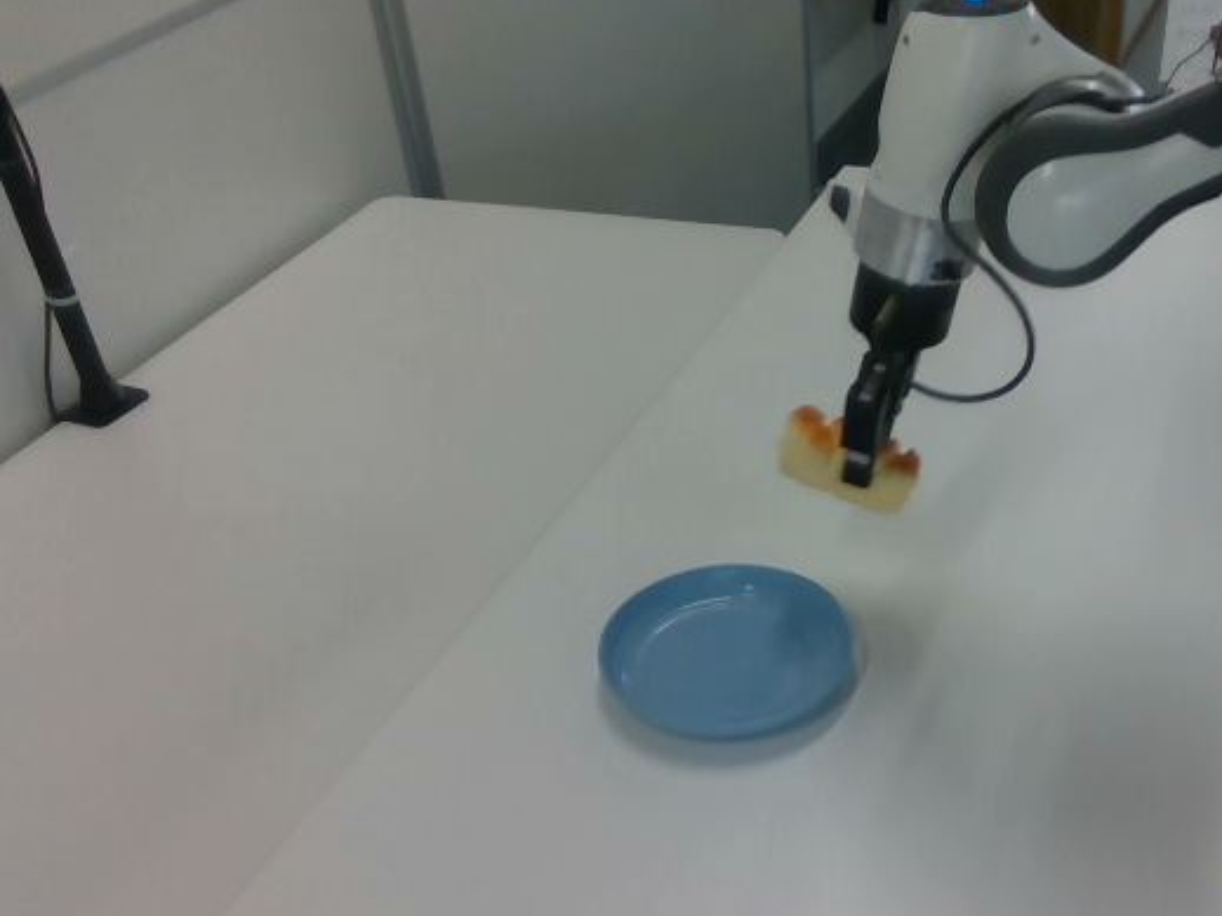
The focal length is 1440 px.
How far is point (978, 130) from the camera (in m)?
0.909
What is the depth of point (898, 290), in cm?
100.8
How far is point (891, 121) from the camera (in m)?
0.926
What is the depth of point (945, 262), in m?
0.966
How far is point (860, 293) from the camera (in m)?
1.008
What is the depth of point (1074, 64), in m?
0.898
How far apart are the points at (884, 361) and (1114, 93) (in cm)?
23.7
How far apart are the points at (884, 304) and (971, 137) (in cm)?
13.3
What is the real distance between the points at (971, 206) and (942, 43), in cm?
11.0
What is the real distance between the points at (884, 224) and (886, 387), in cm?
12.4
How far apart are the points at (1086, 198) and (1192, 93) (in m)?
0.080
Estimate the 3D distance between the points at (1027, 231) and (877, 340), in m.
0.188
